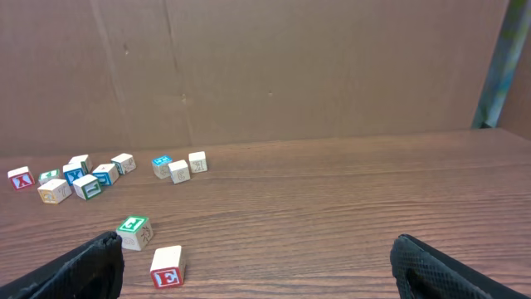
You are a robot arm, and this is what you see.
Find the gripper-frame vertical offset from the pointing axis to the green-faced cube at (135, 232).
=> It's 164 mm down.
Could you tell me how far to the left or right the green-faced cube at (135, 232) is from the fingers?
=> For the green-faced cube at (135, 232): 161 mm left.
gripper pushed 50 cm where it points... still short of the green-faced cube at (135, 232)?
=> no
